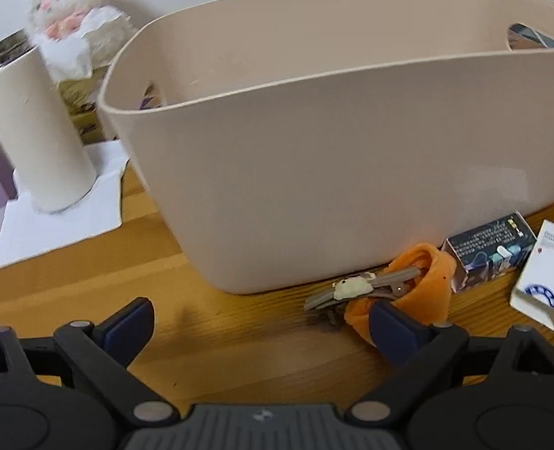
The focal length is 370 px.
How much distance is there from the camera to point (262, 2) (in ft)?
0.848

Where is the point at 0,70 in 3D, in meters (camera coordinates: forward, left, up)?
(0.195, 0.198, 0.111)

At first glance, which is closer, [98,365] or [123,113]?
[98,365]

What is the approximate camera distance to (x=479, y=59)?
0.355 ft

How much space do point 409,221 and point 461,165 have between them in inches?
1.40

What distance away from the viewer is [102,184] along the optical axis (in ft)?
0.981

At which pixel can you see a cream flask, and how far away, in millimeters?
[33, 139], 239 millimeters

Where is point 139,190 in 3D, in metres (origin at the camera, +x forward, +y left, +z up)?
(0.287, 0.111, 0.028)

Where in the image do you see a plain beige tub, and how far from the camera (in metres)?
(361,129), 0.124 metres

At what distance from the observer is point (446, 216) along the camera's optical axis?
0.551 feet

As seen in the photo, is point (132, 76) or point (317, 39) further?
point (317, 39)

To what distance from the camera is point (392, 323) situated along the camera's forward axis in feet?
0.392

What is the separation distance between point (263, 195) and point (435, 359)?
0.087 metres

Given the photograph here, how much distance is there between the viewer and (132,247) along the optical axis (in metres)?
0.241

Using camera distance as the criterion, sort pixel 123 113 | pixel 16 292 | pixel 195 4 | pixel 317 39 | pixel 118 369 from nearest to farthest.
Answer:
1. pixel 118 369
2. pixel 123 113
3. pixel 16 292
4. pixel 317 39
5. pixel 195 4

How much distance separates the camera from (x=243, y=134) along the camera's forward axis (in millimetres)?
120

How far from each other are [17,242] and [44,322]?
4.14 inches

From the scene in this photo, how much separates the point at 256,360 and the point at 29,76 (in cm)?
25.0

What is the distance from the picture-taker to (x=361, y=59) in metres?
0.303
